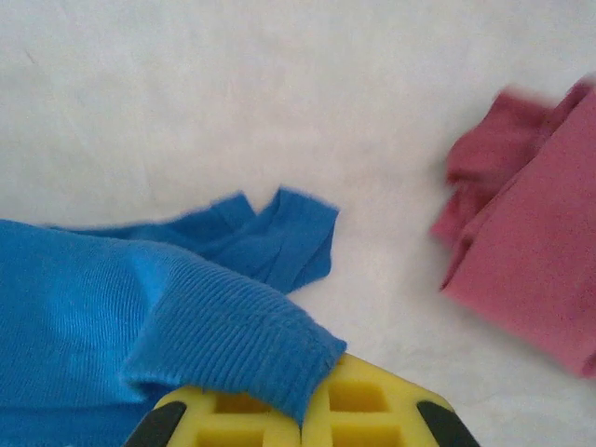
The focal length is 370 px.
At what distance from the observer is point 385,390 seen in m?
0.066

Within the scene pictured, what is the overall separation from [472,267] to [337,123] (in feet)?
0.501

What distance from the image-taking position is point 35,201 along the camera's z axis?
0.869 feet

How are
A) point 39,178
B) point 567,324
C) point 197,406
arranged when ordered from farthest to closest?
point 39,178
point 567,324
point 197,406

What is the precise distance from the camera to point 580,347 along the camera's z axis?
233 mm

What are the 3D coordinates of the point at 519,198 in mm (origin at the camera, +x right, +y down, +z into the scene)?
(143, -16, 230)

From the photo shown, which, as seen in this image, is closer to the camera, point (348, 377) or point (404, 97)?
point (348, 377)

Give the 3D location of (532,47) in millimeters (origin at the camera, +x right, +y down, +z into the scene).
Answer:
(224, -166, 340)

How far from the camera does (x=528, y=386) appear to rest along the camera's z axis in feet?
0.893

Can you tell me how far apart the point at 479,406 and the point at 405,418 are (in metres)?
0.260

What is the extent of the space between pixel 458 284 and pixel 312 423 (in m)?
0.208

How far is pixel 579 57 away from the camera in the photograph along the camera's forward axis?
343mm

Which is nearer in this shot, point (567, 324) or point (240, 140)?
point (567, 324)

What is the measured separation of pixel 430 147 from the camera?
0.307 meters

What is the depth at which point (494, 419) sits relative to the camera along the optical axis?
26.5 centimetres

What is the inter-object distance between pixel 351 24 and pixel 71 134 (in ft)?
0.827

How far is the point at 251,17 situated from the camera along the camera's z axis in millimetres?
316

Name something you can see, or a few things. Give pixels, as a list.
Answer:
- ribbed blue hem (233, 345)
